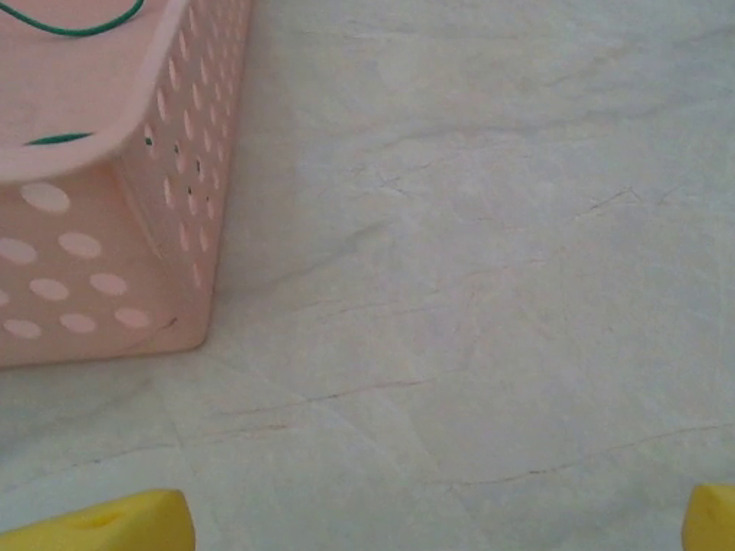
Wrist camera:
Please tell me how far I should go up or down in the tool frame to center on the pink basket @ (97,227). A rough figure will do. up 0.03 m
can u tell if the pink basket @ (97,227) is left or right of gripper left
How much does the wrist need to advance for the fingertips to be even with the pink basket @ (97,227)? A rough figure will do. 0.05 m
